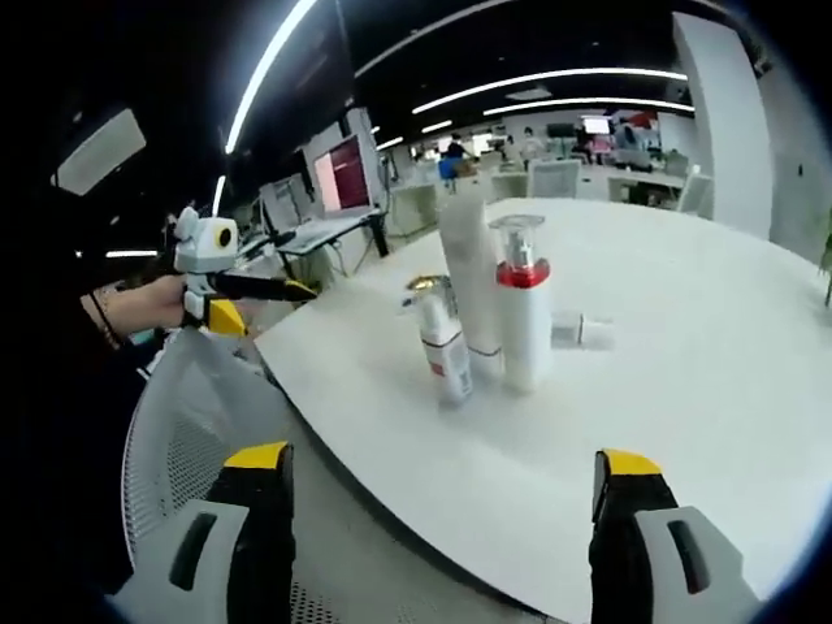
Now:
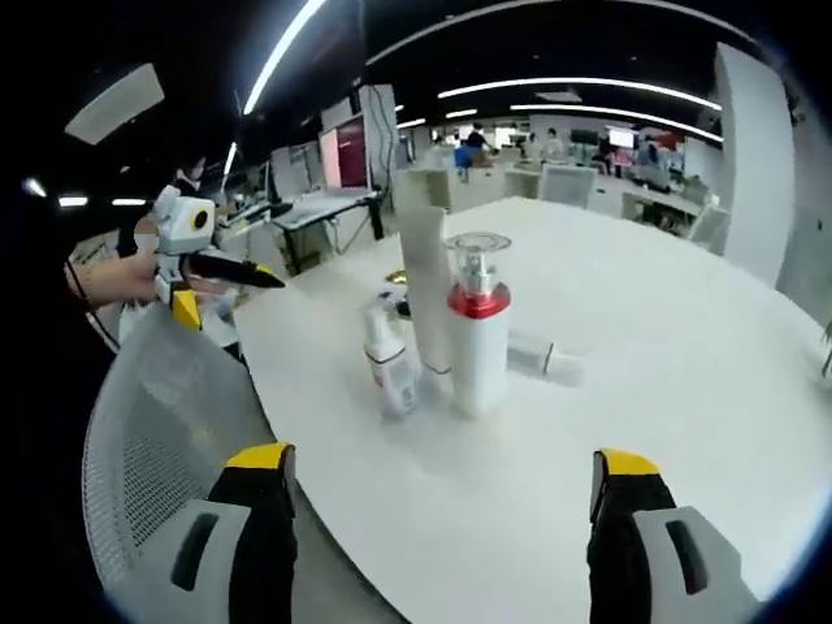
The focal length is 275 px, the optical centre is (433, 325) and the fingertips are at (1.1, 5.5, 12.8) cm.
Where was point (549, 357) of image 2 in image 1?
[582, 328]
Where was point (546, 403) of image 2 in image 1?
[586, 371]
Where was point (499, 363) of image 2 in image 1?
[546, 334]
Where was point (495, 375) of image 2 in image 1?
[544, 346]
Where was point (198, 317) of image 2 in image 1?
[240, 322]
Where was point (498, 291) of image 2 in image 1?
[539, 265]
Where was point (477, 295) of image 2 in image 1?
[523, 268]
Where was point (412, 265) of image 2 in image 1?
[454, 254]
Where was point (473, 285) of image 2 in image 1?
[519, 260]
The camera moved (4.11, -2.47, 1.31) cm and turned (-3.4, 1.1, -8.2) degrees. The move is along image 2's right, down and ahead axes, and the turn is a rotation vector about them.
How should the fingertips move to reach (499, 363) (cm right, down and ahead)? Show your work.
Same point in image 1: (546, 334)
Lens distortion: too large to triangulate
Estimated depth: about 21.6 cm
Right of the camera: about 5.4 cm
Down from the camera: about 3.1 cm
From the fingertips = (right, down, depth) - fingertips = (5.4, 3.1, 21.6) - (1.1, 5.5, 12.8) = (4.3, -2.4, 8.8) cm
If I closed now, would that point be between the fingertips? no
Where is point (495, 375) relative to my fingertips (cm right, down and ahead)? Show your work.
Same point in image 1: (544, 346)
Lens distortion: too large to triangulate
Estimated depth: about 22.0 cm
Right of the camera: about 5.2 cm
Down from the camera: about 4.1 cm
From the fingertips = (right, down, depth) - fingertips = (5.2, 4.1, 22.0) - (1.1, 5.5, 12.8) = (4.1, -1.4, 9.2) cm
If I closed now, would that point be between the fingertips? no
